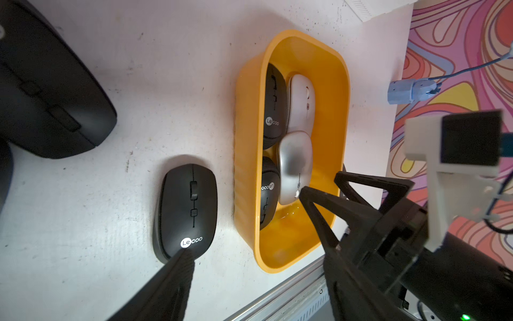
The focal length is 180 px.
### First claim: the white mouse at column 300, row 88 is not nearer the camera than the black mouse at column 186, row 216. Second claim: the black mouse at column 186, row 216 is not nearer the camera than the white mouse at column 300, row 88. Which is accurate, the second claim or the first claim?
the first claim

### Suppose the black mouse at column 186, row 216 is centered in the frame; which way should the camera turn to center the white mouse at column 300, row 88 instead, right or left?
right

### If a divider is placed between the black mouse at column 186, row 216 and the white mouse at column 300, row 88, on which side of it in the image does the white mouse at column 300, row 88 end up, left or right?
right

### If the image is read out row by row starting from the top, is the white mouse at column 300, row 88 reached after the black mouse at column 186, row 216?
no

### Would it be correct to say the black mouse at column 186, row 216 sits farther from the lens than the white mouse at column 300, row 88?
no

